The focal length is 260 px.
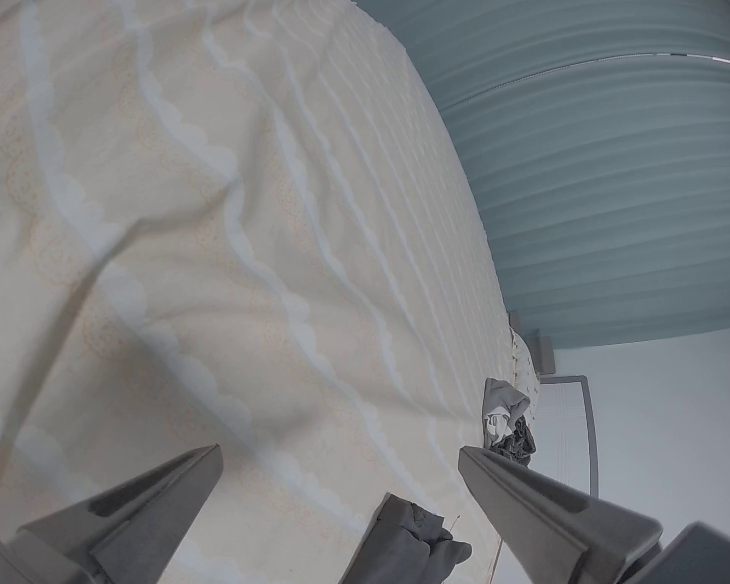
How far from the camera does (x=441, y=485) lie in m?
0.328

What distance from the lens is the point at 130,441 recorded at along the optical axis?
72 millimetres

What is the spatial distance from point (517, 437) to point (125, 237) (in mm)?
836

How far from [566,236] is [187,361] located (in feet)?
5.831

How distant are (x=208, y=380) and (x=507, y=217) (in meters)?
1.660

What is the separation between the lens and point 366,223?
0.909 feet

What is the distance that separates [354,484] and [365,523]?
5.0 cm

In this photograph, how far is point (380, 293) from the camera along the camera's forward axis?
0.882 feet

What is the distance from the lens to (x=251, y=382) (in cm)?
13.3

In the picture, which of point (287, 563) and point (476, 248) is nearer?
point (287, 563)

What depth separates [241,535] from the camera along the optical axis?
0.097m

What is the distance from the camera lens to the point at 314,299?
0.187 meters

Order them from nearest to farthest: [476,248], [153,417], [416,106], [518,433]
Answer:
[153,417], [518,433], [416,106], [476,248]

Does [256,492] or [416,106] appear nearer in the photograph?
[256,492]

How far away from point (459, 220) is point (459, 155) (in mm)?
898

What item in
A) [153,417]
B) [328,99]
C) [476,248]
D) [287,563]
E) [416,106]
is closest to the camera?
[153,417]

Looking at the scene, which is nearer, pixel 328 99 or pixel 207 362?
pixel 207 362

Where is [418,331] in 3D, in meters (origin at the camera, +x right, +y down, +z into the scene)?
(0.070, 0.050, 0.331)

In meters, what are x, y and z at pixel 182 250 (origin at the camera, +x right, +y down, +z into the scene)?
(-0.091, -0.024, 0.112)

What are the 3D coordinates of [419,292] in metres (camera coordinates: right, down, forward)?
(0.075, 0.001, 0.357)

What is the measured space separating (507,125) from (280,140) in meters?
1.483

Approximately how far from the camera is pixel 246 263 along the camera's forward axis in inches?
5.70

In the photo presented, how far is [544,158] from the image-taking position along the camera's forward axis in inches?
45.83
